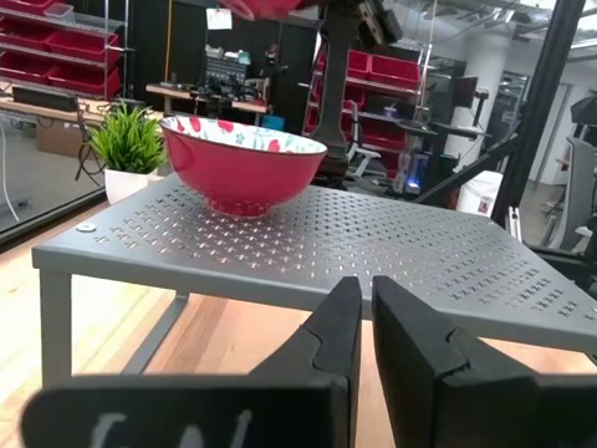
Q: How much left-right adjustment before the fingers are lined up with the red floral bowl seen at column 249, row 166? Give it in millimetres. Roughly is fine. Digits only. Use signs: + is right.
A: -60
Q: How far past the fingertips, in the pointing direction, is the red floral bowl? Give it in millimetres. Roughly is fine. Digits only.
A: 144
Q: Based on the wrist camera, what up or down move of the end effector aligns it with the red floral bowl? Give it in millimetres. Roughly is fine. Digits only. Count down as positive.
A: -8
